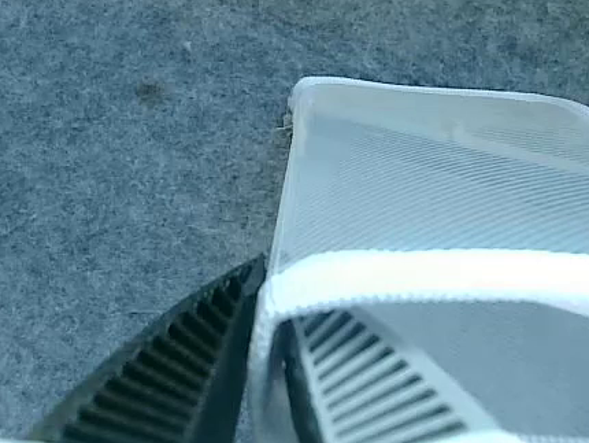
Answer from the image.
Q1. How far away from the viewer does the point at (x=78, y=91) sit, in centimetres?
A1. roughly 29.7 cm

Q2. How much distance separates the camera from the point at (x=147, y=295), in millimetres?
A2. roughly 282 mm

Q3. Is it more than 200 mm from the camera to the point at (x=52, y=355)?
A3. yep

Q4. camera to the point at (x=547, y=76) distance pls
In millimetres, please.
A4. roughly 286 mm

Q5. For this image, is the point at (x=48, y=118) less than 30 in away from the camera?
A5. yep

